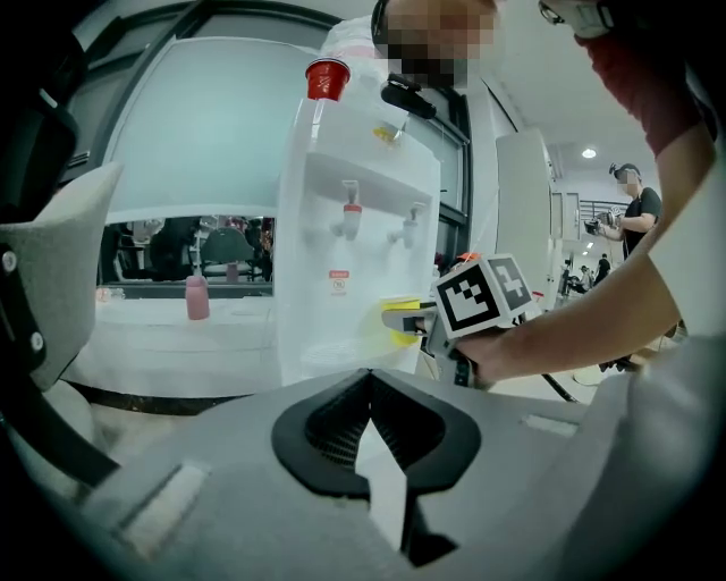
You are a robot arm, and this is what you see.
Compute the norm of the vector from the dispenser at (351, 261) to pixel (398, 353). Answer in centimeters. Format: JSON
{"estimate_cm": 20.9}
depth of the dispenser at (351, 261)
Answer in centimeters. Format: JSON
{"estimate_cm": 27.4}
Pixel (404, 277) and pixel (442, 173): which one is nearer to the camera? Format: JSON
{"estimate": "pixel (404, 277)"}
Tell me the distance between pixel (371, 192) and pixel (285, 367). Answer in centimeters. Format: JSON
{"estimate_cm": 29.5}
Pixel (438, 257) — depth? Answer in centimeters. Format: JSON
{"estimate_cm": 156.9}
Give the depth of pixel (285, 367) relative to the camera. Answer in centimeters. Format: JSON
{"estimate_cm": 21.2}
